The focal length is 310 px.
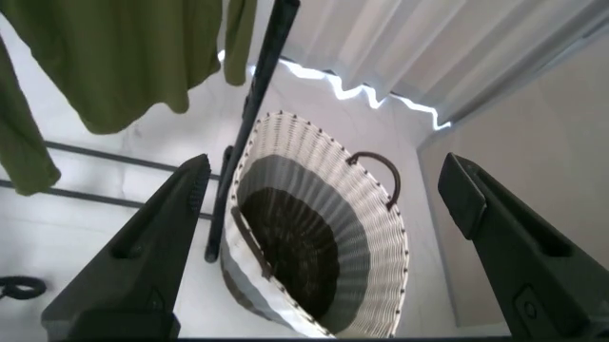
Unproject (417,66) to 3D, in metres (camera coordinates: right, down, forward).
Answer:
(0.515, -0.484, 1.447)

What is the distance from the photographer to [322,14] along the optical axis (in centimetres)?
123.8

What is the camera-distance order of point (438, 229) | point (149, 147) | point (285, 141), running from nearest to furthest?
1. point (285, 141)
2. point (149, 147)
3. point (438, 229)

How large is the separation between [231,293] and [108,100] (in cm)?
61.5

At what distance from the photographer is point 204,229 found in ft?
3.219

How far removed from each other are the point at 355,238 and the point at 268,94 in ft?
2.543

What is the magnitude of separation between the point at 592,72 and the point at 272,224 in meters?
1.112

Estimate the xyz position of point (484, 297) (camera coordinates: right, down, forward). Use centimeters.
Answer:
(61.8, 44.4, 107.5)

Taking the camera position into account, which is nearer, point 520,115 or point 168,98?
point 168,98

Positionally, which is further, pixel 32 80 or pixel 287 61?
pixel 287 61

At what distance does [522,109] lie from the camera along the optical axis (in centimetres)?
112.4

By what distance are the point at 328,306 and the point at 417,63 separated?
3.721ft

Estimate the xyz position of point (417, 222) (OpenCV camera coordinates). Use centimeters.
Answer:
(46.6, 22.1, 131.0)

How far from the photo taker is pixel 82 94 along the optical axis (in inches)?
20.81

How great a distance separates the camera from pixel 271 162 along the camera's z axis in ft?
2.831

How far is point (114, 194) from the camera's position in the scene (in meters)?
0.929

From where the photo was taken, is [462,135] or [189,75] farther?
[462,135]

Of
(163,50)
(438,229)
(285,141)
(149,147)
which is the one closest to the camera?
(163,50)

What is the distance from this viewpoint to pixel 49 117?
960 millimetres

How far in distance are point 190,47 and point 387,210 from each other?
53.4 cm

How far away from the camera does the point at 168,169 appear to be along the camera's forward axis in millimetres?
1017

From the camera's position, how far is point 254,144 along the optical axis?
2.387 feet

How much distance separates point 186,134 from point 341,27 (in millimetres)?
762
